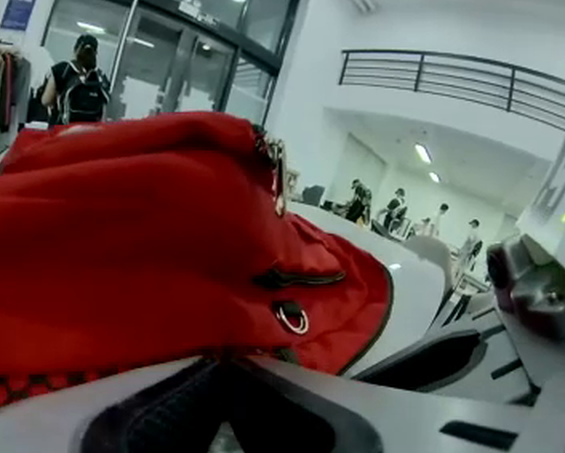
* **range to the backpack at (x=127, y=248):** 0.09 m
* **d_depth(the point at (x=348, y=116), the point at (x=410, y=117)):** 0.97 m
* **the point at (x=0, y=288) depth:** 0.06 m
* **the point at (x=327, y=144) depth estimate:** 5.11 m
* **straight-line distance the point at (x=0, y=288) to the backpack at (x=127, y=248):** 0.07 m
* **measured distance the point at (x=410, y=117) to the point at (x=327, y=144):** 1.78 m
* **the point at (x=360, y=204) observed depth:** 5.46 m
